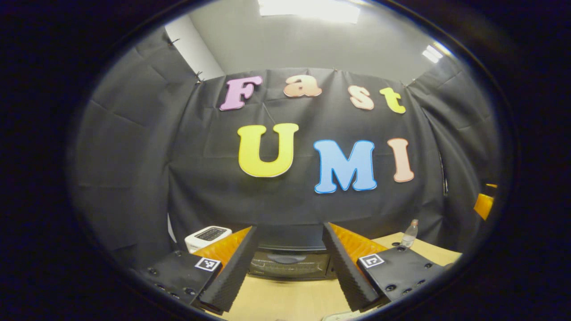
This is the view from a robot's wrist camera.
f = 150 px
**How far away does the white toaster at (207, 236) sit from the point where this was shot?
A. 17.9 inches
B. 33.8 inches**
A

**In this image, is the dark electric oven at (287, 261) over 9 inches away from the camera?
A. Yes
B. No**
A

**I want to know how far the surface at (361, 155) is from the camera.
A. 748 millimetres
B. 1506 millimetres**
A

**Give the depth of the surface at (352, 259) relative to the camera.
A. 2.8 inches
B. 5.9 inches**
A

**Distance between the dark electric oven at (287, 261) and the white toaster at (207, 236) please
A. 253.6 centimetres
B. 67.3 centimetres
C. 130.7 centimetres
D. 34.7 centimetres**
D

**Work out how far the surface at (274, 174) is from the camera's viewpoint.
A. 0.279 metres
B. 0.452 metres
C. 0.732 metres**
C

